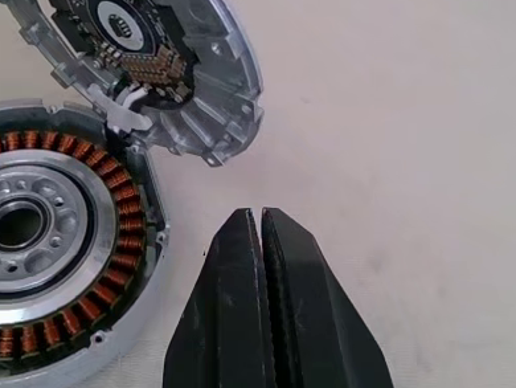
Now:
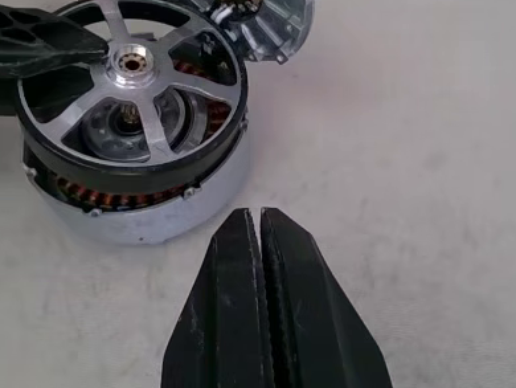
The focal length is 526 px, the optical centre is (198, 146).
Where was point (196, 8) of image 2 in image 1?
[99, 82]
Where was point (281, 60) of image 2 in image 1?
[212, 163]
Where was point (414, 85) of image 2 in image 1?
[339, 166]
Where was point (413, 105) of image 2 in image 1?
[340, 191]
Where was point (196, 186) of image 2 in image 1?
[106, 329]
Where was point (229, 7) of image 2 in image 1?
[143, 88]
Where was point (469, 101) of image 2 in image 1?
[396, 187]
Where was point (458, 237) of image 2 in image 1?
[401, 358]
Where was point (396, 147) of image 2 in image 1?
[326, 245]
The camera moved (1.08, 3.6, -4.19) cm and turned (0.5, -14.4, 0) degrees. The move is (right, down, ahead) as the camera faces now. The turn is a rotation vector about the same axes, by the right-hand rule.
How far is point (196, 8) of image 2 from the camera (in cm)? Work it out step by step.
Match in image 1: (99, 82)
Lens distortion: small
Without the rotation = (99, 82) rotated by (-0.5, 14.4, 0) degrees = (232, 88)
Shift in y = 88 - 8 = 80 px
Pixels from centre = 88 - 146 = -58 px
Depth = (focal length * move down - pixels from centre * move ahead) / shift = (526 * 3.6 - (-58) * (-4.19)) / 80 = (1893.6 - 243.02) / 80 = 1650.58 / 80 = 20.6 cm
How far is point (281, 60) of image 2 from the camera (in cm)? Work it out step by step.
Match in image 1: (212, 163)
Lens distortion: small
Without the rotation = (212, 163) rotated by (-0.5, 14.4, 0) degrees = (348, 168)
Shift in y = 168 - 60 = 108 px
Pixels from centre = 168 - 146 = 22 px
Depth = (focal length * move down - pixels from centre * move ahead) / shift = (526 * 3.6 - 22 * (-4.19)) / 108 = (1893.6 - (-92.18)) / 108 = 1985.78 / 108 = 18.4 cm
